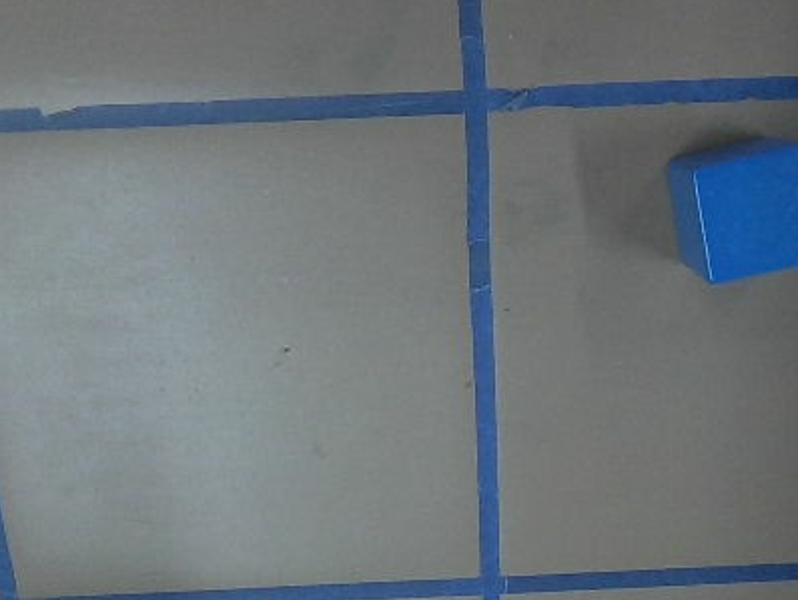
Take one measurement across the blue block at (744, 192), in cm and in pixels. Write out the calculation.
Actual size ~ 5.4 cm
Edge pixels: (736, 145), (759, 273)
Size in the image = sqrt((759 - 736)**2 + (273 - 145)**2) = 130 px
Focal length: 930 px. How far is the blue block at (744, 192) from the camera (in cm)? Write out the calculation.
Distance from the camera = focal length * actual size / size in the image = 930 * 5.4 / 130 = 38.6 cm
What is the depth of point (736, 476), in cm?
46.6
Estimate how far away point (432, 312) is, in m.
0.438
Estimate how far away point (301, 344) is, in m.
0.440
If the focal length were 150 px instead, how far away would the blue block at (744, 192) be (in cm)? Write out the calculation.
Distance from the camera = focal length * actual size / size in the image = 150 * 5.4 / 130 = 6.2 cm
